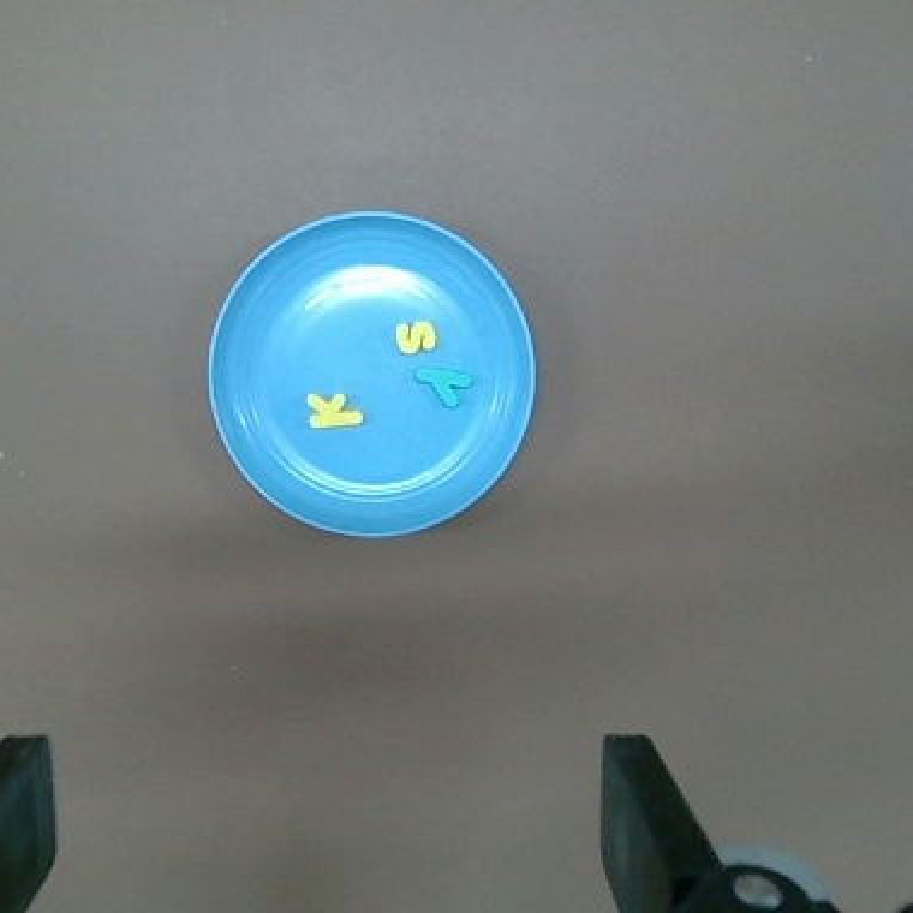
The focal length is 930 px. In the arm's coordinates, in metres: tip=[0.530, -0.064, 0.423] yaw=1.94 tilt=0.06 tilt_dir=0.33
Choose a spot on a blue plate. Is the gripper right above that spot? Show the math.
Blue plate: at (373, 368)
Where the gripper would land: (375, 406)
Gap right in the image ~ 0.000 m
Gap up in the image ~ 0.024 m
Image right, in the arm's axes = (cos(yaw), sin(yaw)) = (cos(1.94), sin(1.94)) = (-0.361, 0.933)
Image up, in the arm's axes = (-sin(yaw), cos(yaw)) = (-0.933, -0.361)
Move = gap right * image right + gap up * image up = 0.000 * (-0.361, 0.933) + 0.024 * (-0.933, -0.361) = (-0.022, -0.009) m
Target = tip + move = (0.530, -0.064) + (-0.022, -0.009) = (0.508, -0.073) m
Distance to move = sqrt((-0.022)**2 + (-0.009)**2) = 0.024 m
Lined up (within 0.02 m)? 0.024 >= 0.02, so no
